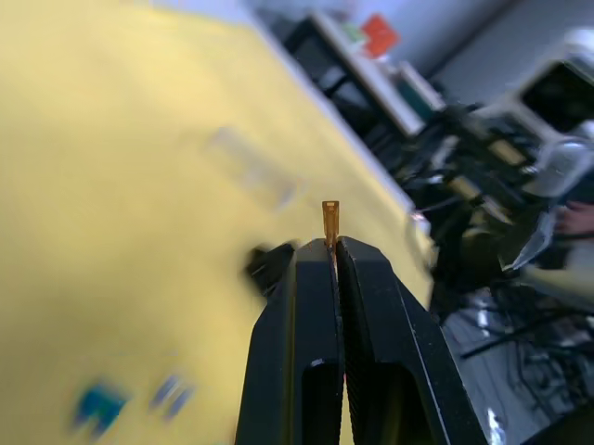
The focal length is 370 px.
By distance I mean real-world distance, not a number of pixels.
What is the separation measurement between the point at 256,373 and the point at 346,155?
582mm

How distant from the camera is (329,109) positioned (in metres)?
0.716

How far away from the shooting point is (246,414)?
56 mm

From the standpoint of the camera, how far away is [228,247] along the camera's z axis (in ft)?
0.908

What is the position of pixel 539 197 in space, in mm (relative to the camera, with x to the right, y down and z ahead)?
(143, -15, 213)

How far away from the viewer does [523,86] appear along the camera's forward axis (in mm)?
217

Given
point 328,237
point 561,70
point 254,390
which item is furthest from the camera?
point 561,70

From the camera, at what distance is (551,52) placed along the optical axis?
208mm

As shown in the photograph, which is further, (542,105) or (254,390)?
(542,105)

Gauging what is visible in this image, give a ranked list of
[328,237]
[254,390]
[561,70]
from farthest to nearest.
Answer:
[561,70]
[328,237]
[254,390]

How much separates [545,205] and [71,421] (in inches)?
10.33

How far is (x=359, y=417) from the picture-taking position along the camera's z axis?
2.57 inches

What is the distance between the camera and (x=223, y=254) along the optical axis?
26.8 centimetres

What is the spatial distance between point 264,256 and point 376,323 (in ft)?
0.686

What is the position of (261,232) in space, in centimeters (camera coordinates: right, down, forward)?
(-3.1, 0.8, 31.5)

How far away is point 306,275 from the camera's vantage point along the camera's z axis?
73mm

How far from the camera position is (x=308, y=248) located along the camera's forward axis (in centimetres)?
8.5

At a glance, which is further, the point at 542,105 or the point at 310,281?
the point at 542,105

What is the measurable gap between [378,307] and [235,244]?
0.226m

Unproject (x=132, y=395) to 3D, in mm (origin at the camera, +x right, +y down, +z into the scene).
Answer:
(-79, 82, 172)

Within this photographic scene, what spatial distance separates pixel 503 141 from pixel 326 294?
0.694 feet

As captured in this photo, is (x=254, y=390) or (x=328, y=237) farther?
(x=328, y=237)

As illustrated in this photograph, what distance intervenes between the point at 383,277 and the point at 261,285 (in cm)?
20.1
